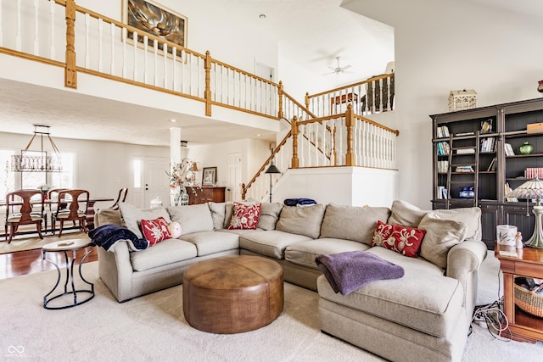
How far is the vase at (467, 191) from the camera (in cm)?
464.8
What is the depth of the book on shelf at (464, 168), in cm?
458.4
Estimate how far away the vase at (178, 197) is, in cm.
525.0
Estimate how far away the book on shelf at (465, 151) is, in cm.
455.9
